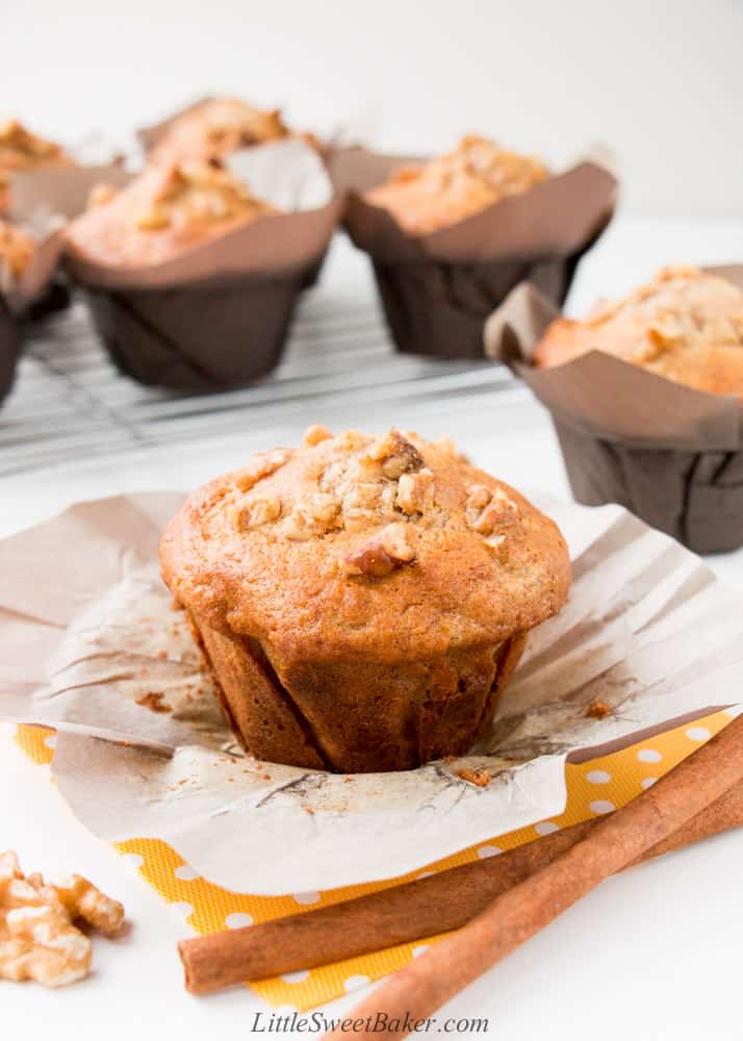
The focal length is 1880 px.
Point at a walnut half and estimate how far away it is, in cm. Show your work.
Position in the image: (382, 553)
Edge pixels: (348, 573), (407, 538)
Apparent size = √((407 - 348)² + (573 - 538)²) = 69 px
Actual size ≈ 1.3 cm
Distance from the camera = focal length · actual size / apparent size = 1880 · 1.3 / 69 = 35.4 cm
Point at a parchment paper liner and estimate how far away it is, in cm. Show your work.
Position in the image: (470, 250)
Edge pixels: (373, 267), (608, 223)
Apparent size = √((608 - 373)² + (267 - 223)²) = 239 px
Actual size ≈ 8.2 cm
Distance from the camera = focal length · actual size / apparent size = 1880 · 8.2 / 239 = 64.5 cm
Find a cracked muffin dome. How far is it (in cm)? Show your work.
Position in the image: (363, 595)
Edge pixels: (176, 599), (566, 592)
Apparent size = √((566 - 176)² + (599 - 592)²) = 390 px
Actual size ≈ 7.9 cm
Distance from the camera = focal length · actual size / apparent size = 1880 · 7.9 / 390 = 38.1 cm
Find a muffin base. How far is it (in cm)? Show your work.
Position in the image: (357, 705)
Edge pixels: (220, 699), (494, 708)
Apparent size = √((494 - 220)² + (708 - 699)²) = 274 px
Actual size ≈ 5.6 cm
Distance from the camera = focal length · actual size / apparent size = 1880 · 5.6 / 274 = 38.4 cm
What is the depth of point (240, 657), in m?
0.38
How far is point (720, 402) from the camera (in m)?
0.45
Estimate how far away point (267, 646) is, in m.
0.37
